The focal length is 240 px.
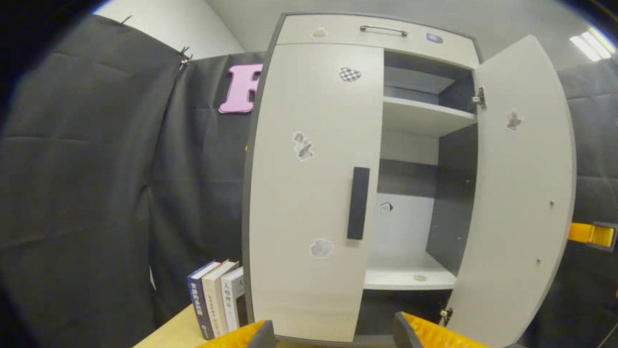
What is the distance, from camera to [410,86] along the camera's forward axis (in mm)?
696

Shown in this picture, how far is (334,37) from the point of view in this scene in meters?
0.48

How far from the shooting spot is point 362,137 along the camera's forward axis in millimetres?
461

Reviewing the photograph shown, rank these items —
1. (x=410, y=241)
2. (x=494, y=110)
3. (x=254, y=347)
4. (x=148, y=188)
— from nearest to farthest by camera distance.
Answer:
(x=254, y=347), (x=494, y=110), (x=410, y=241), (x=148, y=188)

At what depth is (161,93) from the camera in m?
0.98

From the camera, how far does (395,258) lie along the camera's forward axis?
0.64 meters

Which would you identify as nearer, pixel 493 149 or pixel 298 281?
pixel 493 149

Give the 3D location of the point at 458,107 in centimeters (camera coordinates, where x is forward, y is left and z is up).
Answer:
(54.1, -42.0, 23.9)

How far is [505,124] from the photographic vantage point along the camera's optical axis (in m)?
0.32

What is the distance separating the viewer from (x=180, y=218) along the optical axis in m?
0.97

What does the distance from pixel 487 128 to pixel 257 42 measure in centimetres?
266.1

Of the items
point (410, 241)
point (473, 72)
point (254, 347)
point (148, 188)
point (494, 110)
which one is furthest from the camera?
point (148, 188)

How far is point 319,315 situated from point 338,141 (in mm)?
457

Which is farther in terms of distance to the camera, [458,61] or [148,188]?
[148,188]

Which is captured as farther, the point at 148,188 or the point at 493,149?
the point at 148,188

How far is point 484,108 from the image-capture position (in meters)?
0.40

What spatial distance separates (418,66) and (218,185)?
3.110 feet

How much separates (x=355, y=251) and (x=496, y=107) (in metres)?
0.47

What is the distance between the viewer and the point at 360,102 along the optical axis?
465 mm

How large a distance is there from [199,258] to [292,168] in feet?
2.83

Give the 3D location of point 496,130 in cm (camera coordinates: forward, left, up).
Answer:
(35.4, -37.8, 12.2)

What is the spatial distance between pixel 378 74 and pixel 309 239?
1.447ft

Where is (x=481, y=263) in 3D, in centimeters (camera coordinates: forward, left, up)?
(34.6, -35.9, -19.8)
